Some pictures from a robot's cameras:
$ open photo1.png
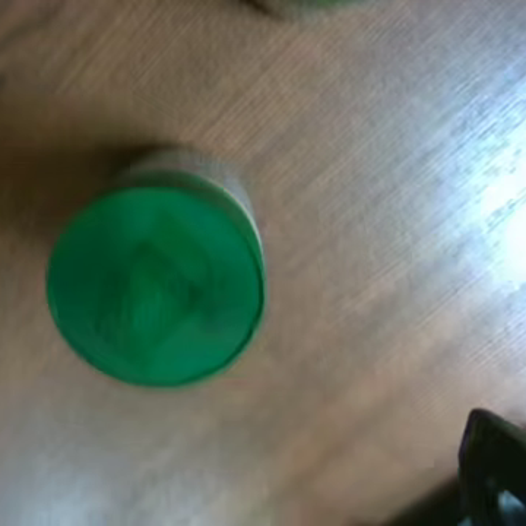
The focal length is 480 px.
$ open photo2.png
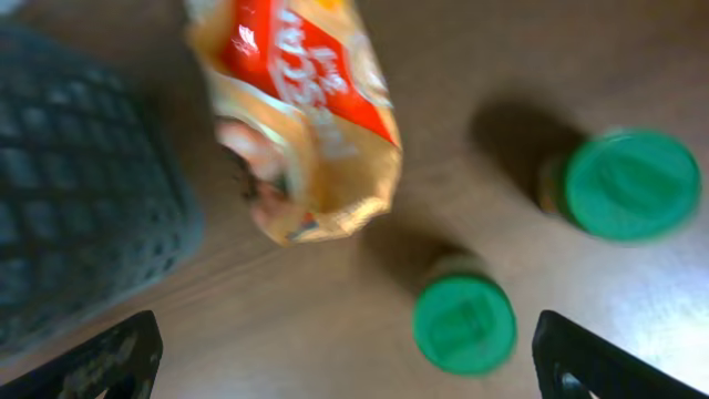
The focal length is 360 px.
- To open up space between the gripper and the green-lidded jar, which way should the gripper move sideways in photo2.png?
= left
